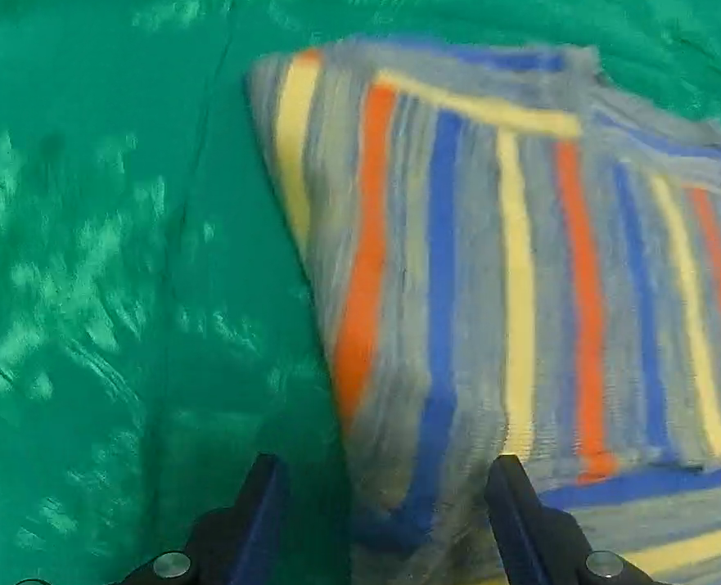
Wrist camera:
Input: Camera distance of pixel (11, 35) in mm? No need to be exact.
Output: 174mm
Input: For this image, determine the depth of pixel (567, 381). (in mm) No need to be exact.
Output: 162mm
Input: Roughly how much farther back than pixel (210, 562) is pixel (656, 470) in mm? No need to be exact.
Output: 81mm
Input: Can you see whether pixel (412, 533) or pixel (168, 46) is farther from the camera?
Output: pixel (168, 46)
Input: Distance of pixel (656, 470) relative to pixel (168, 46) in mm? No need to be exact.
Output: 254mm
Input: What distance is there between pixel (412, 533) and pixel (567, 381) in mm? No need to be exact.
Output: 75mm
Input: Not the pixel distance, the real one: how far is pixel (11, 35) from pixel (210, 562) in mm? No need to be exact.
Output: 242mm
